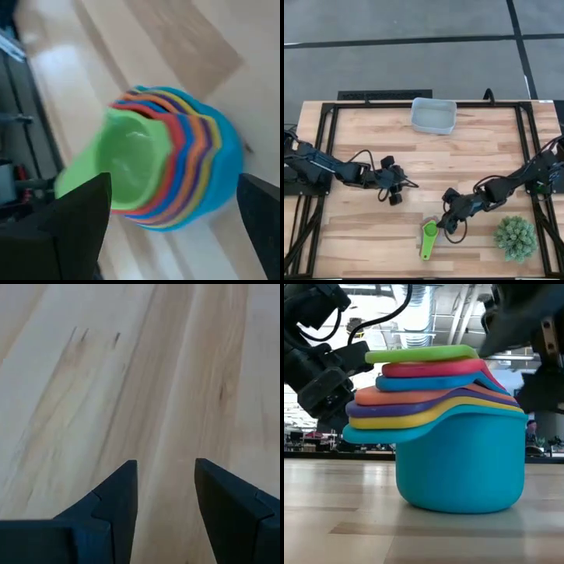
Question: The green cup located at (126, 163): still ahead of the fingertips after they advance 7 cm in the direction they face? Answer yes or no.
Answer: No.

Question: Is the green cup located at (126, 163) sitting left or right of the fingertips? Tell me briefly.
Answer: I'd say left.

